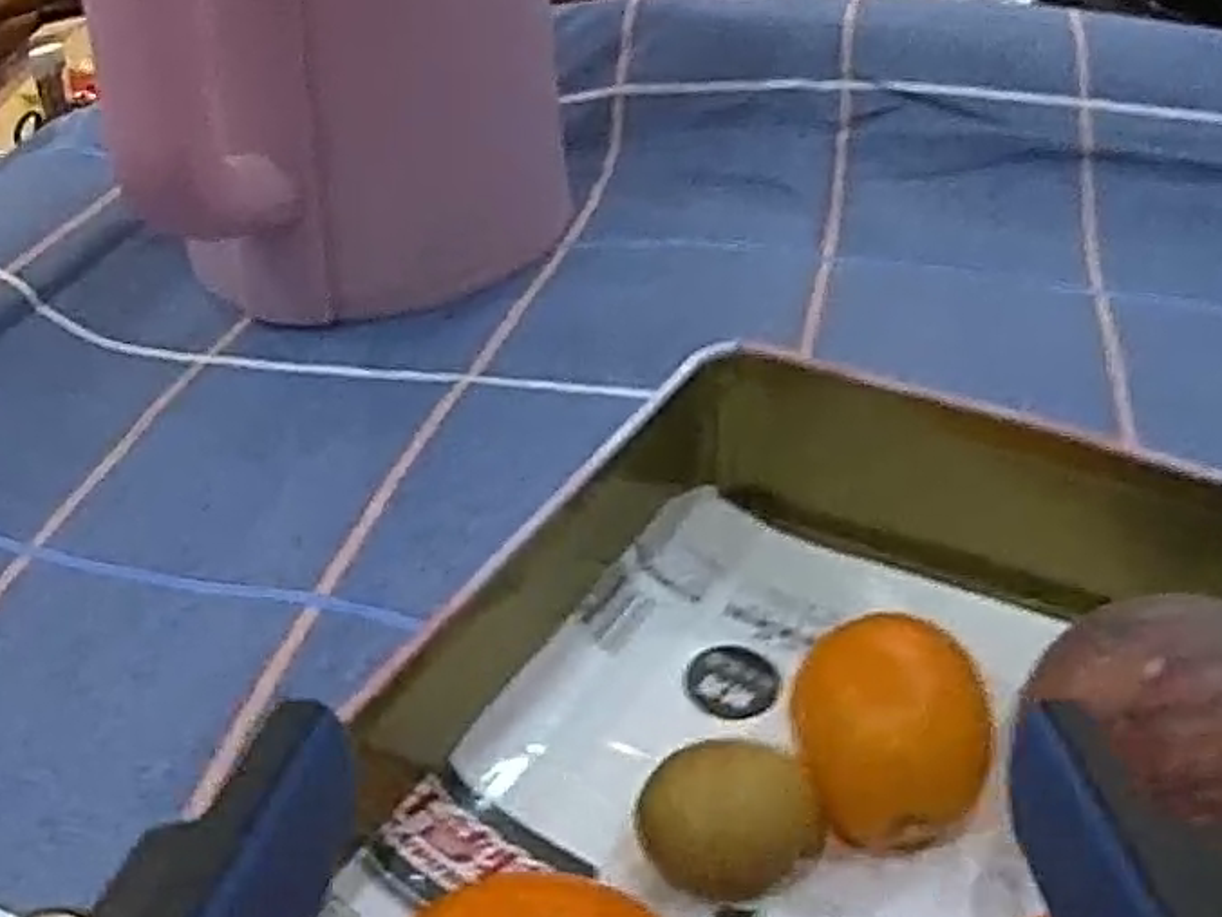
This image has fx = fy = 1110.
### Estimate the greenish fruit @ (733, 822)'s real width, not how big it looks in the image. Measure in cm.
3.0

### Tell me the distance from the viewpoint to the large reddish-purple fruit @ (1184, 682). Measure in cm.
15.1

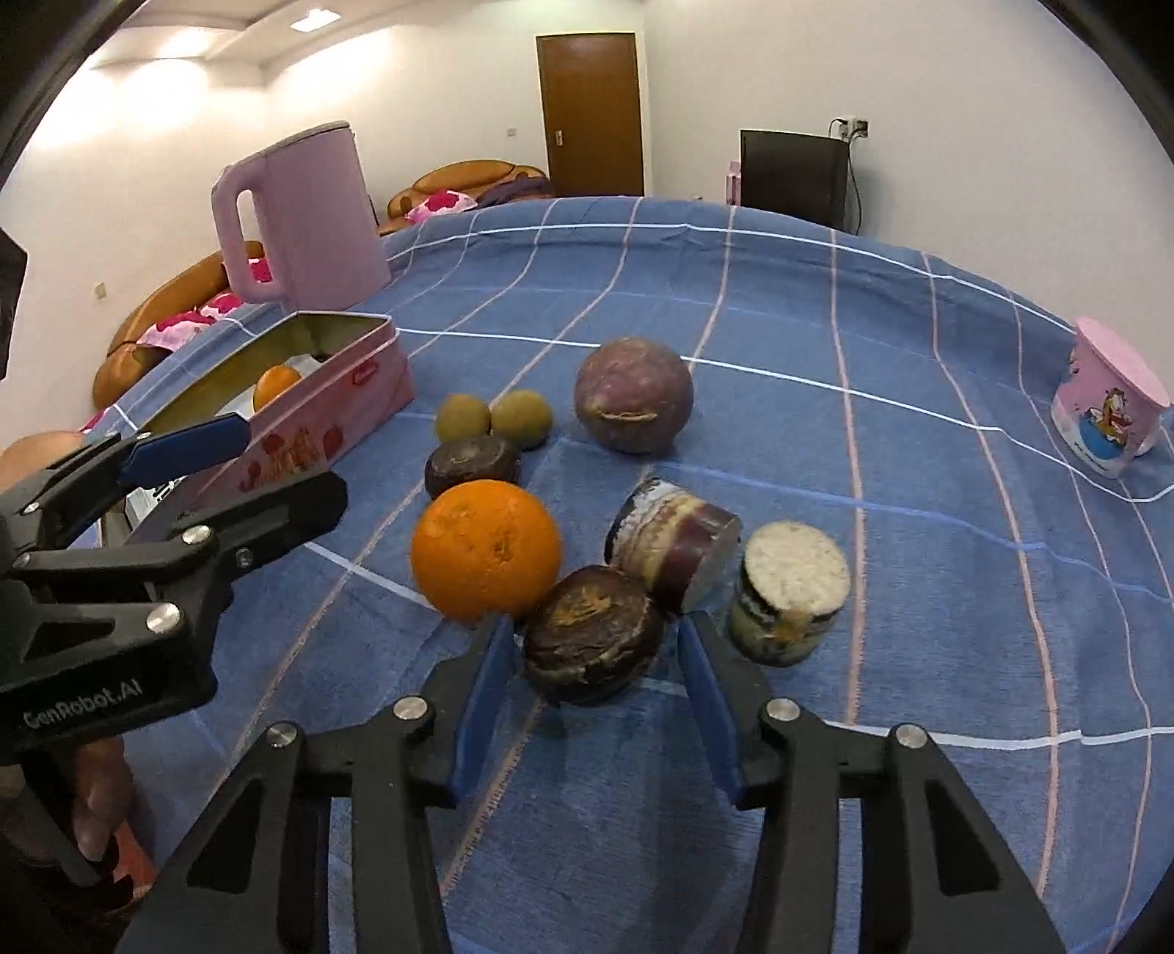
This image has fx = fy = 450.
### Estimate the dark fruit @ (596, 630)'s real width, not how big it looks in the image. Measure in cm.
3.7

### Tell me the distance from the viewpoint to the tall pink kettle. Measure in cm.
35.0

